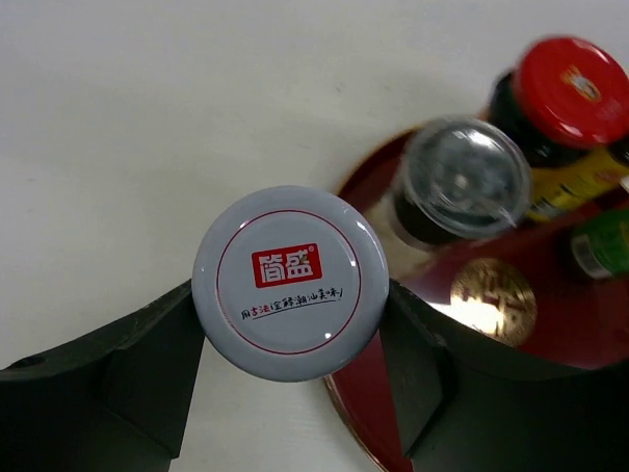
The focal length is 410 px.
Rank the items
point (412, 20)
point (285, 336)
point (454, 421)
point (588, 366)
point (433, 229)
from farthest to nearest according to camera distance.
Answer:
point (412, 20) > point (588, 366) > point (433, 229) > point (285, 336) > point (454, 421)

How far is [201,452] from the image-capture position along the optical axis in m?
0.259

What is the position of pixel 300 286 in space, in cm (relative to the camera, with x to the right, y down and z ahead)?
(-0.4, 1.5, 12.4)

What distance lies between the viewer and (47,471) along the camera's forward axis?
60 mm

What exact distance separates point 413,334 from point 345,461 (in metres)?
0.212

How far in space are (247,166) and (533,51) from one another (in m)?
0.203

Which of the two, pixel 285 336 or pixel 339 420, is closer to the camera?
pixel 285 336

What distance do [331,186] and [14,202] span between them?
0.771 feet

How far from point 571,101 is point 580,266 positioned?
0.530 ft

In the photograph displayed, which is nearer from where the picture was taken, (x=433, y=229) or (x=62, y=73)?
(x=433, y=229)

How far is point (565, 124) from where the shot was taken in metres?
0.206

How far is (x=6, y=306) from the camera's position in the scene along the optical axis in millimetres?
265

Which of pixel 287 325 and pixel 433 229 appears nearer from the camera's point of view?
pixel 287 325

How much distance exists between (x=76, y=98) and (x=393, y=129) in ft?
0.852

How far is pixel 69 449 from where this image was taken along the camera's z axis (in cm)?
6.3

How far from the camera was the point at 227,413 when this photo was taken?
0.268 m

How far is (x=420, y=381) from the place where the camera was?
96mm

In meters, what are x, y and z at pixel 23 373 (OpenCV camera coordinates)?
(-0.045, 0.021, 0.061)

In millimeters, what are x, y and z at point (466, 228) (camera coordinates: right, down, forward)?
(69, -3, 185)

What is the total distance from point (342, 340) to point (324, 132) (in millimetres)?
248

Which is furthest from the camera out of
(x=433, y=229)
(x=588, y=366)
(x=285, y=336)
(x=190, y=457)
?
(x=588, y=366)

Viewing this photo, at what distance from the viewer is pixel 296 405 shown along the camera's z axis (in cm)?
27.6

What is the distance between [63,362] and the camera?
0.232 feet
